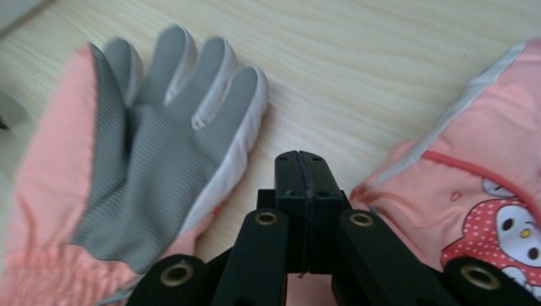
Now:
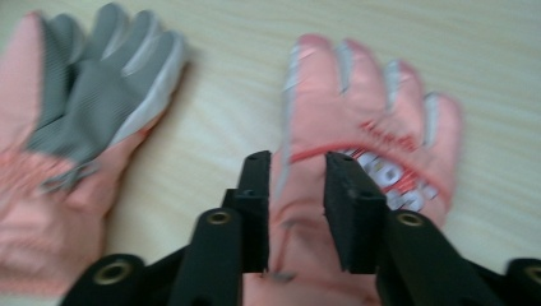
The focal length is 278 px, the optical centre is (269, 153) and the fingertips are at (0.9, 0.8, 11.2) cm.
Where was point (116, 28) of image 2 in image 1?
[181, 60]
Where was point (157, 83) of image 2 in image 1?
[236, 141]
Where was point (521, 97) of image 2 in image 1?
out of view
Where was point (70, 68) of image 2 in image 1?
[128, 115]
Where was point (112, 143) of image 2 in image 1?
[181, 233]
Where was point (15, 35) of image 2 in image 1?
[64, 77]
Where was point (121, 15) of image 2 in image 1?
[188, 44]
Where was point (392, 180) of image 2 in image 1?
out of view
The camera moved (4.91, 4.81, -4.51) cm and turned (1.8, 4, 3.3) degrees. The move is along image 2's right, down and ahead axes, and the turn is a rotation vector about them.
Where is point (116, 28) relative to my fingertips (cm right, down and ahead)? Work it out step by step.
Match in image 1: (181, 60)
Lens distortion: small
Corrected for the turn = (181, 60) rotated by (-1.8, -4, -3.3) degrees = (155, 73)
Disparity in y = 73 - 28 = 45 px
Pixels from centre = 73 - 153 = -80 px
Depth = (focal length × move down - pixels from centre × move ahead) / disparity = (278 × 4.81 - (-80) × (-4.51)) / 45 = (1337.18 - 360.8) / 45 = 976.38 / 45 = 21.7 cm
Right of the camera = (x - centre x) × depth / focal length = (116 - 269) × 21.7 / 278 = -11.9 cm
Down from the camera = (y - centre y) × depth / focal length = (28 - 153) × 21.7 / 278 = -9.8 cm
From the fingertips = (right, down, depth) - fingertips = (-11.9, -9.8, 21.7) - (0.9, 0.8, 11.2) = (-12.8, -10.6, 10.5) cm
Is that point where the fingertips would close? no
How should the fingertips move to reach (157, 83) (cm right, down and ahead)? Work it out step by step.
Match in image 1: (236, 141)
Lens distortion: small
Corrected for the turn = (236, 141) rotated by (-1.8, -4, -3.3) degrees = (216, 152)
Disparity in y = 152 - 83 = 69 px
Pixels from centre = 152 - 153 = -1 px
Depth = (focal length × move down - pixels from centre × move ahead) / disparity = (278 × 4.81 - (-1) × (-4.51)) / 69 = (1337.18 - 4.51) / 69 = 1332.67 / 69 = 19.3 cm
Right of the camera = (x - centre x) × depth / focal length = (157 - 269) × 19.3 / 278 = -7.8 cm
Down from the camera = (y - centre y) × depth / focal length = (83 - 153) × 19.3 / 278 = -4.9 cm
From the fingertips = (right, down, depth) - fingertips = (-7.8, -4.9, 19.3) - (0.9, 0.8, 11.2) = (-8.7, -5.7, 8.1) cm
Is that point where the fingertips would close? no
